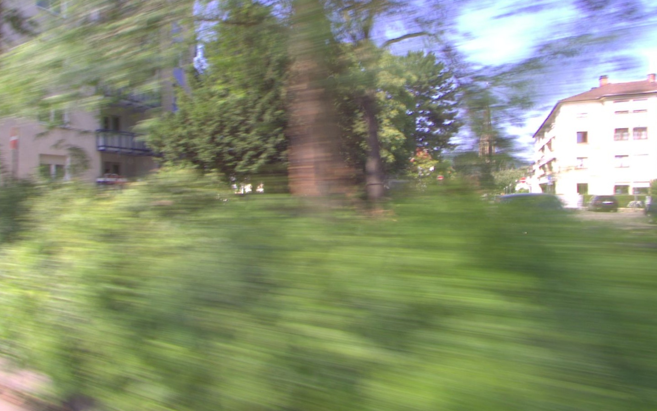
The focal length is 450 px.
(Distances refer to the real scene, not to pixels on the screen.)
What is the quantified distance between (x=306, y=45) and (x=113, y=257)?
2593 mm

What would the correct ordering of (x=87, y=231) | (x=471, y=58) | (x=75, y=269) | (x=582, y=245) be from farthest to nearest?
1. (x=87, y=231)
2. (x=75, y=269)
3. (x=471, y=58)
4. (x=582, y=245)

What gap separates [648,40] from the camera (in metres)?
3.05

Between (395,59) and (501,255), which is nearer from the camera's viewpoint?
(395,59)

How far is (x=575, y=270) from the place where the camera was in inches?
154

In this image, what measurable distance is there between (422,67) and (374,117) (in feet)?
42.3

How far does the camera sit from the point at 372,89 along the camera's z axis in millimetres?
2053

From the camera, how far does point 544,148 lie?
5.85 feet

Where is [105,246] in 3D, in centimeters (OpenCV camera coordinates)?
(-166, 29, 324)

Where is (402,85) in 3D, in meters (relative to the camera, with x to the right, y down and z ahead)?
(0.30, -0.46, 1.83)

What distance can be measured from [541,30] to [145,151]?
90.1ft

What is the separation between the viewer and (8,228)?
213 inches

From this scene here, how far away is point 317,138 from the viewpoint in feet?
14.6

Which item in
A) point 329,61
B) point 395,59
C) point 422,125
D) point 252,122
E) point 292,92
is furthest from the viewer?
point 252,122

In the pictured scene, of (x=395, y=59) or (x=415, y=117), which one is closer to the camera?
(x=395, y=59)

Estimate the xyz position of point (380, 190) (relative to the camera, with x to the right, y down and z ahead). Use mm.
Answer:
(1598, -465, 14210)

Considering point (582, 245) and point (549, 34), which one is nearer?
point (582, 245)

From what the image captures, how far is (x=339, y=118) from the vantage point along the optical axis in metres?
4.54

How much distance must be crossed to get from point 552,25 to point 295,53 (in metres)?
1.02

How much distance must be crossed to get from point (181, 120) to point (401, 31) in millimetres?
22228

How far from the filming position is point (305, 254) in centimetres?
278

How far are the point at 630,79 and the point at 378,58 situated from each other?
5.61m

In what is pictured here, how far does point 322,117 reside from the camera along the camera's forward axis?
4.45 metres
